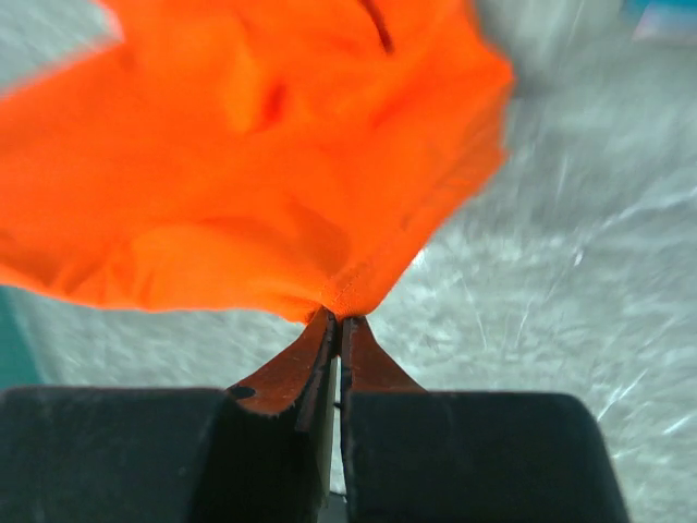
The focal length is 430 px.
- Which of the point at (194, 71) and the point at (278, 387) is the camera farther from?
A. the point at (278, 387) B. the point at (194, 71)
- B. the point at (194, 71)
- farther from camera: the point at (279, 323) or the point at (142, 207)?
A. the point at (279, 323) B. the point at (142, 207)
- A. the point at (279, 323)
- how far away is the point at (80, 230) from the camera in this shot
A. 103.6 cm B. 57.2 cm C. 17.5 cm D. 31.6 cm
- D. 31.6 cm
